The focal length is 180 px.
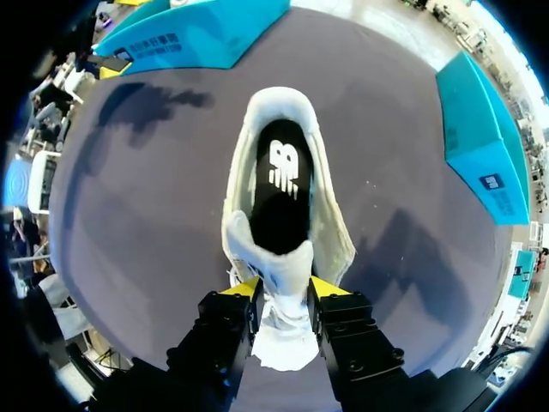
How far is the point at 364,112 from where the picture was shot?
0.223 meters

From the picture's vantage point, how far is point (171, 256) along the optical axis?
0.201 meters

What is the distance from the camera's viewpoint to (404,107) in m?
0.229

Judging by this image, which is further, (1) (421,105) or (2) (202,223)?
(1) (421,105)

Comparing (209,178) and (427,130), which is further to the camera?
(427,130)

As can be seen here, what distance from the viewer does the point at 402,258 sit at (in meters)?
0.218

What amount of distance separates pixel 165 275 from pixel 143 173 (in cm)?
15.2

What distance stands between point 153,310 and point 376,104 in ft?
1.583

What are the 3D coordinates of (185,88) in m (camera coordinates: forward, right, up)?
(0.209, -0.164, 0.198)

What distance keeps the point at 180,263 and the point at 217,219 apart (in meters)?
0.082

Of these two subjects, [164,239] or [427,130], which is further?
[427,130]

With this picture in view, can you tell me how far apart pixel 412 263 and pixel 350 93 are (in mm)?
279

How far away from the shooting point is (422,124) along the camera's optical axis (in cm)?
23.0

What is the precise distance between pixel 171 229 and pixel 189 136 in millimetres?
128

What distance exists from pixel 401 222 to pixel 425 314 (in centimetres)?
19.9

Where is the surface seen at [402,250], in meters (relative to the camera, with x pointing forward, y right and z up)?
(0.219, 0.168, -0.057)

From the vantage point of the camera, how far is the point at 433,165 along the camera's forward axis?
228 mm

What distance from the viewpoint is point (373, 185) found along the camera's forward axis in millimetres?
219

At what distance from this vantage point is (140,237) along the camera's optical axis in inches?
7.84

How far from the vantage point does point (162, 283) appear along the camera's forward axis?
199 millimetres

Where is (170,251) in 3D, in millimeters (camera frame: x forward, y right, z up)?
(202, -156, -55)
